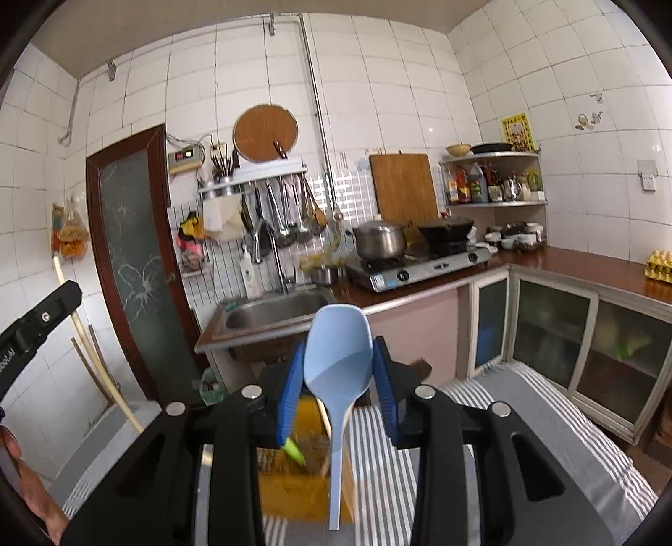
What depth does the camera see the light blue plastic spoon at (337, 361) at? 4.6 in
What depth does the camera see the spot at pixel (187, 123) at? 44.2 in
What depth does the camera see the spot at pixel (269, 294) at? 52.5 in
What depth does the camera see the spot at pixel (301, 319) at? 36.4 in
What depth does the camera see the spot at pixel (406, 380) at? 3.3 in
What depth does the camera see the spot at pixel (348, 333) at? 4.9 in
